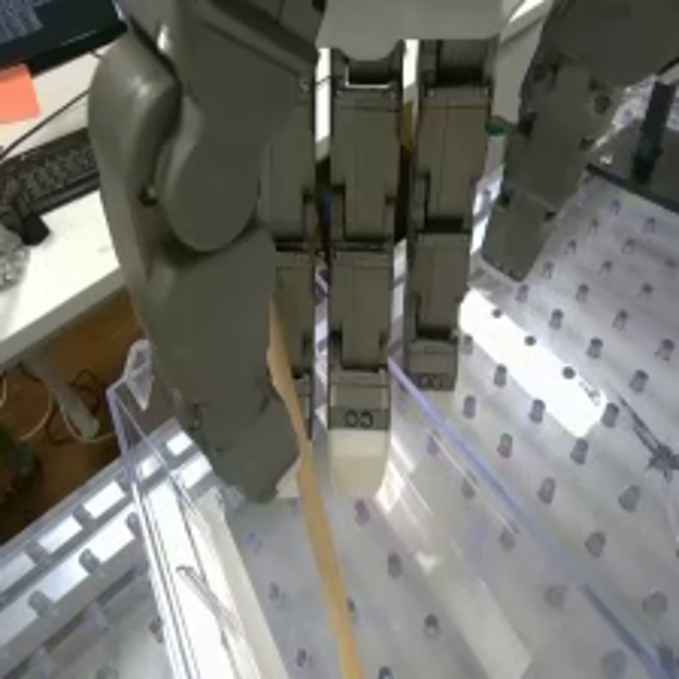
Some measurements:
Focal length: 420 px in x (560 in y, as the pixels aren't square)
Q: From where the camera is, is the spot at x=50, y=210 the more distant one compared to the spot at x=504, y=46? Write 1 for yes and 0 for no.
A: 0
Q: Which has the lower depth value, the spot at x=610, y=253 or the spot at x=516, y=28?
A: spot at x=610, y=253
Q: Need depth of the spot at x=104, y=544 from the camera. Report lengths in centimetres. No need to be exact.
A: 22
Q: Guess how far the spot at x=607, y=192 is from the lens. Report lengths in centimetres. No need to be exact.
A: 31
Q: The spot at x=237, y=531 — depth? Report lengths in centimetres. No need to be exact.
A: 21
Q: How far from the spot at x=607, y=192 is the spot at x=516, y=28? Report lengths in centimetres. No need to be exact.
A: 52
